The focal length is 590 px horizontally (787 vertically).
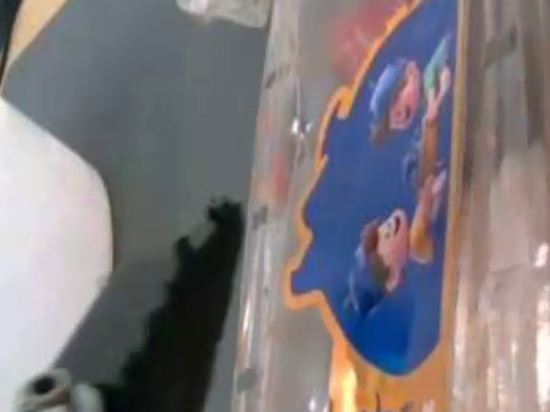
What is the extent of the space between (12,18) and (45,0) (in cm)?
13.5

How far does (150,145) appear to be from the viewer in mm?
325

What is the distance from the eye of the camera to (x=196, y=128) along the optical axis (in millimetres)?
290

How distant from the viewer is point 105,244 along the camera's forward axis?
321 millimetres

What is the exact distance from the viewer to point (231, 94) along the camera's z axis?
0.891 feet

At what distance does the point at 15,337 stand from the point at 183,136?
97 mm

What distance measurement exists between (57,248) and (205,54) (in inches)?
3.84

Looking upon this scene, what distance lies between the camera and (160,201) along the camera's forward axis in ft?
0.985

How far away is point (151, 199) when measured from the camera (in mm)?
307

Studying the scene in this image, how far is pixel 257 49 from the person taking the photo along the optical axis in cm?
26.4

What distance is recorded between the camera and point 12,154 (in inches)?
11.98

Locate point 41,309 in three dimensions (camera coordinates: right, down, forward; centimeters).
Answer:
(-10.1, 3.5, 28.3)

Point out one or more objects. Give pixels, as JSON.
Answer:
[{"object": "clear tray", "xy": [430, 265]}]

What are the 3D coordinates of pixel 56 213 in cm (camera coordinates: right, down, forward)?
(-10.2, 0.3, 30.7)
